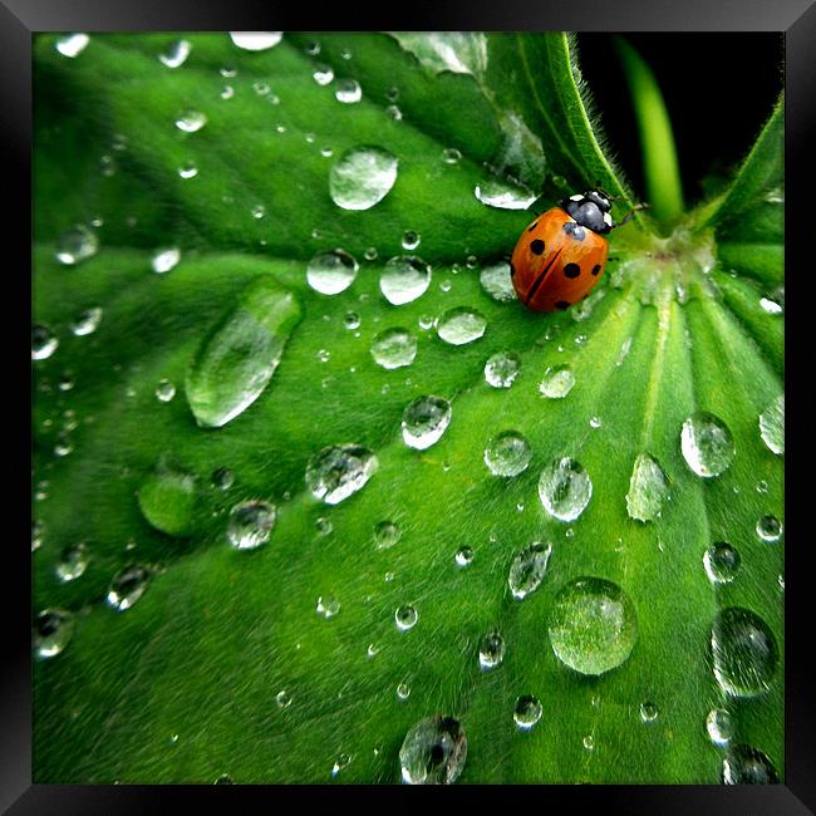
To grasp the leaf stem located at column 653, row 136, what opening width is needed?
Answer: 0.2 centimeters
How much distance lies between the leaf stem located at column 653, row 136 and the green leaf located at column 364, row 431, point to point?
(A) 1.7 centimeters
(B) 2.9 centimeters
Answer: B
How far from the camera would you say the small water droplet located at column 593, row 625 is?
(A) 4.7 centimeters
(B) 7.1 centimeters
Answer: A
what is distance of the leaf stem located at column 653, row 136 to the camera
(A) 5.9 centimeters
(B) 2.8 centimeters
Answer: A
